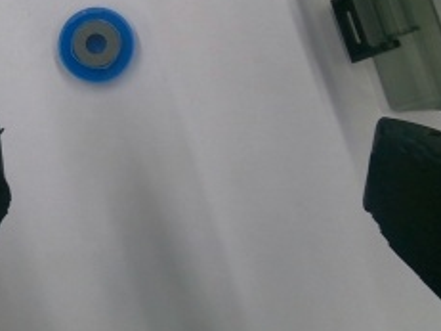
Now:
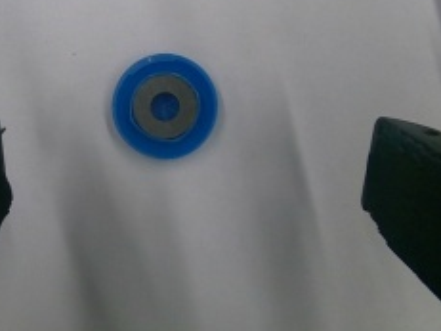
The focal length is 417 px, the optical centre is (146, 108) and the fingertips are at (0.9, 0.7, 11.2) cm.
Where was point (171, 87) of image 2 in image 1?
[99, 30]
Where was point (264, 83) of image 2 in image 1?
[168, 24]
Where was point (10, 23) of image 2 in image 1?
out of view
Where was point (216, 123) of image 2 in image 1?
[135, 52]
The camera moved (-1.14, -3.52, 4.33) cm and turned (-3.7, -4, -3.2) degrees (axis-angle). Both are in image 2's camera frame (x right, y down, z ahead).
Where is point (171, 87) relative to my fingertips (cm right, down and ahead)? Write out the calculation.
In image 1: (99, 30)
Lens distortion: small
Without the rotation = (99, 30) rotated by (3.7, 4, 3.2) degrees = (133, 0)
Shift in y = 0 - 87 = -87 px
Pixels from centre = 0 - 108 = -108 px
Depth = (focal length × move down - pixels from centre × move ahead) / shift = (417 × (-3.52) - (-108) × 4.33) / (-87) = (-1467.84 - (-467.64)) / (-87) = -1000.2 / (-87) = 11.5 cm
Right of the camera = (x - centre x) × depth / focal length = (171 - 146) × 11.5 / 417 = 0.7 cm
Down from the camera = (y - centre y) × depth / focal length = (87 - 108) × 11.5 / 417 = -0.6 cm
Offset = (right, down, depth) - fingertips = (0.7, -0.6, 11.5) - (0.9, 0.7, 11.2) = (-0.2, -1.3, 0.3) cm
If I closed now, would that point be between the fingertips? maybe
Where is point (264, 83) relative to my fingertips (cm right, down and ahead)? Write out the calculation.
In image 1: (168, 24)
Lens distortion: small
Without the rotation = (168, 24) rotated by (3.7, 4, 3.2) degrees = (203, -3)
Shift in y = -3 - 83 = -86 px
Pixels from centre = -3 - 108 = -111 px
Depth = (focal length × move down - pixels from centre × move ahead) / shift = (417 × (-3.52) - (-111) × 4.33) / (-86) = (-1467.84 - (-480.63)) / (-86) = -987.21 / (-86) = 11.5 cm
Right of the camera = (x - centre x) × depth / focal length = (264 - 146) × 11.5 / 417 = 3.3 cm
Down from the camera = (y - centre y) × depth / focal length = (83 - 108) × 11.5 / 417 = -0.7 cm
Offset = (right, down, depth) - fingertips = (3.3, -0.7, 11.5) - (0.9, 0.7, 11.2) = (2.4, -1.4, 0.3) cm
If I closed now, would that point be between the fingertips? maybe
